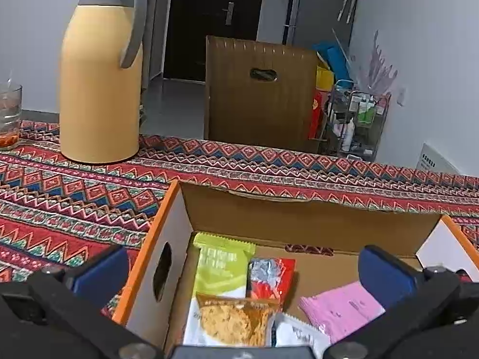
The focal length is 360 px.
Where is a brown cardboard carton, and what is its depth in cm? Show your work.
Pixel: (258, 88)
Opposite edges: (205, 87), (313, 100)
Apparent span = √((313 - 205)² + (100 - 87)²) = 109 px
Real span ≈ 37.7 cm
Distance = focal length × real span / apparent span = 360 × 37.7 / 109 = 124.5 cm
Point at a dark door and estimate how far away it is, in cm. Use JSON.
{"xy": [220, 1], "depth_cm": 444.6}
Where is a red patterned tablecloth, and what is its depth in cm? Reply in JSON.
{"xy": [251, 170], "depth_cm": 61.1}
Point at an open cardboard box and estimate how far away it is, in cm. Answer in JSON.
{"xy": [302, 218], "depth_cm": 39.9}
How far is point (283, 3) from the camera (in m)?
4.433
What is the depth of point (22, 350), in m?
0.051
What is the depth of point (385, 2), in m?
2.168
